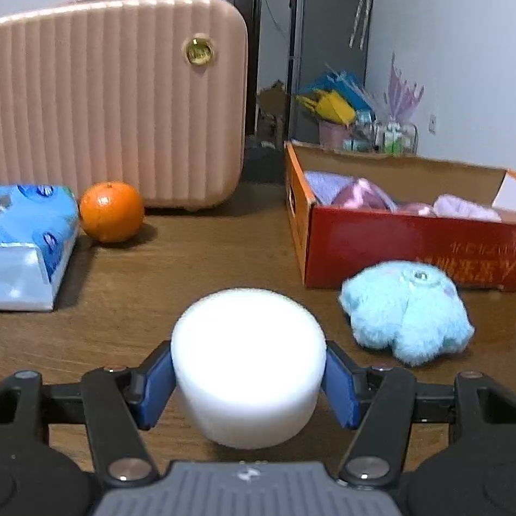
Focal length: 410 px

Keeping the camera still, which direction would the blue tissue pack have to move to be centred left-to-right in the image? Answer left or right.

right

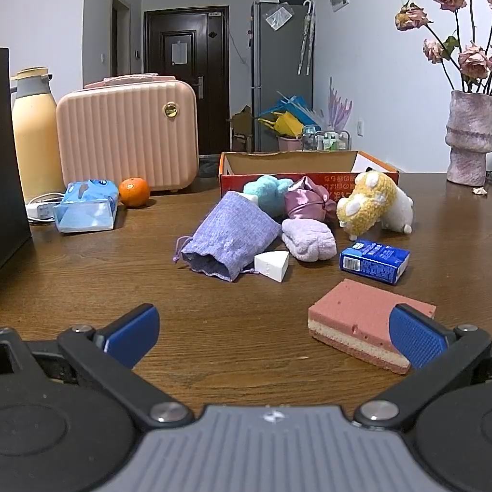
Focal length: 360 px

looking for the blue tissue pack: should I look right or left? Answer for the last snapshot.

right

